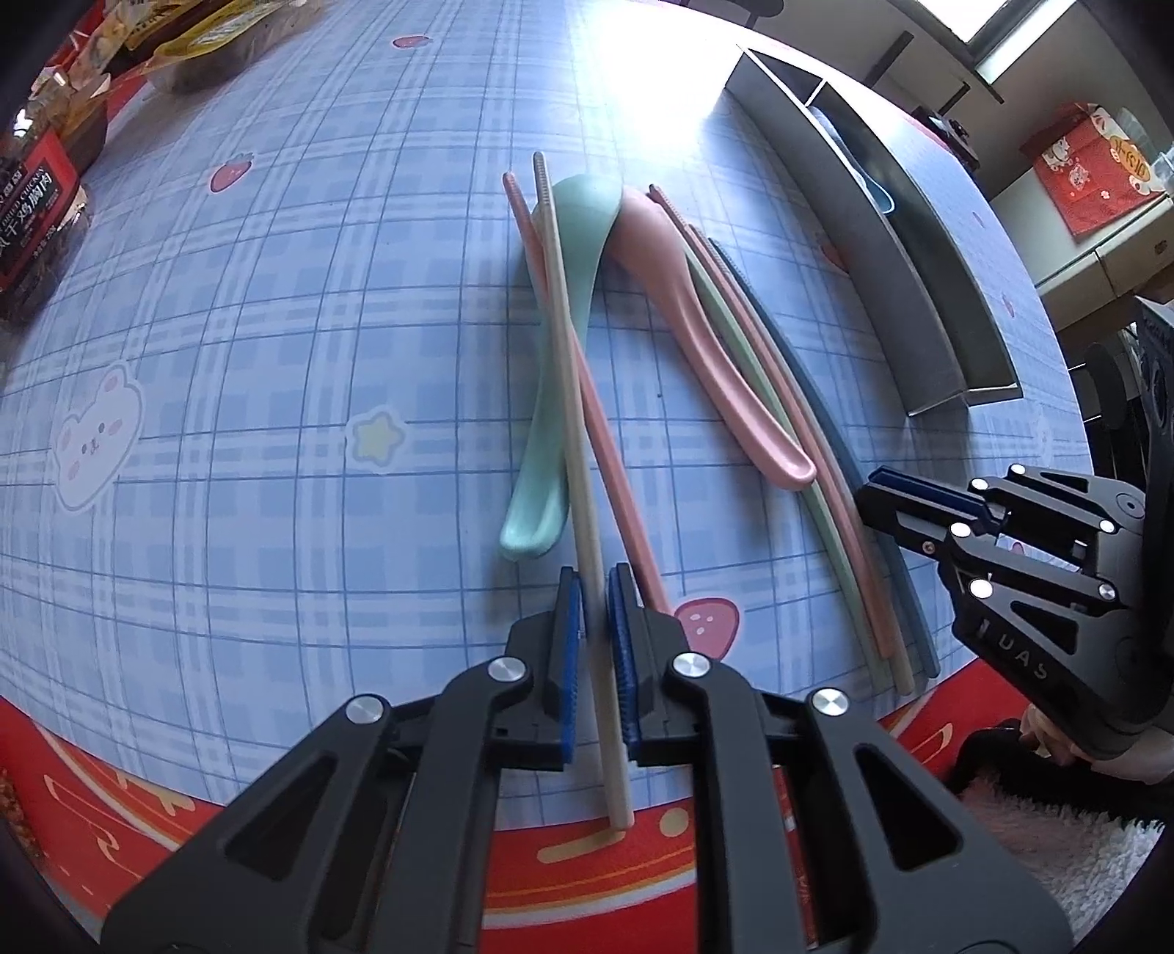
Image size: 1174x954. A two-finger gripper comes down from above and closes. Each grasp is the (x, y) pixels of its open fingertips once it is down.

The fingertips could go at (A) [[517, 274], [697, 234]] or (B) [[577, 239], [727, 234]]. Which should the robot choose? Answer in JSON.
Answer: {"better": "A", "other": "finger_hits_object"}

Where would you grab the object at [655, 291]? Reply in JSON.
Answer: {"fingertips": [[501, 249], [726, 282]]}

